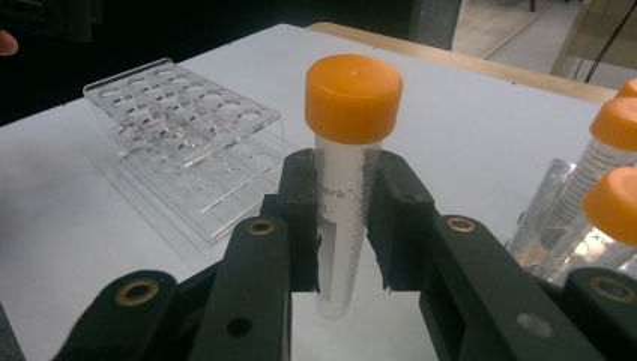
### From this vantage point, how far off is point column 561, row 143? (Unit: cm) A rough figure will do.
I'd estimate 31 centimetres.

### From this vantage point, how far off is the orange screw cap at column 353, row 97? (Unit: cm) A rough figure will do.
I'd estimate 6 centimetres.

### From this vantage point, how far off is point column 59, row 63? (Unit: cm) A rough figure will do.
I'd estimate 59 centimetres.

### From this vantage point, how far off is point column 86, row 33? (Unit: cm) A rough figure will do.
I'd estimate 18 centimetres.

### From this vantage point, how far off is point column 271, row 143? (Unit: cm) A rough figure will do.
I'd estimate 32 centimetres.

### From this vantage point, how far off is point column 502, row 95? (Unit: cm) A rough figure will do.
I'd estimate 38 centimetres.

### What is the true 3D distance from point column 271, row 143 to the orange screw cap at column 353, row 97? (Unit: cm) A rough figure will do.
Around 27 centimetres, point to point.

